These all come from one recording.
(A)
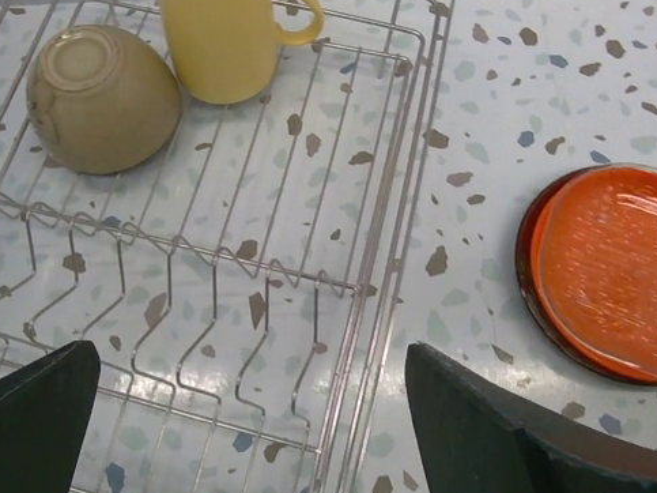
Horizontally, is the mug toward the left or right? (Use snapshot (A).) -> Left.
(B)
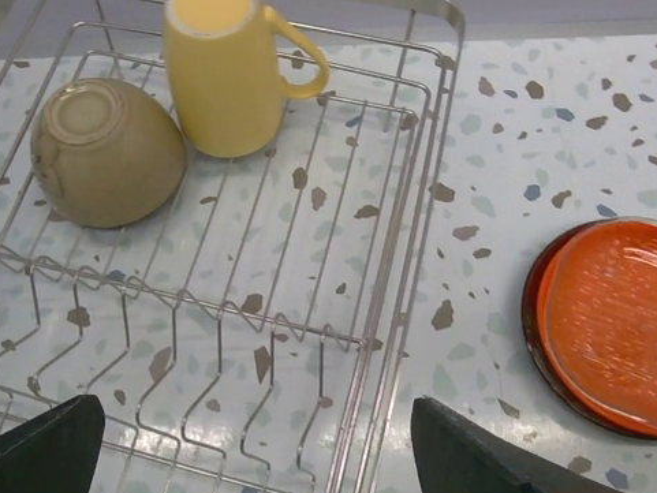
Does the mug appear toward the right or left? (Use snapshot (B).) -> Left.
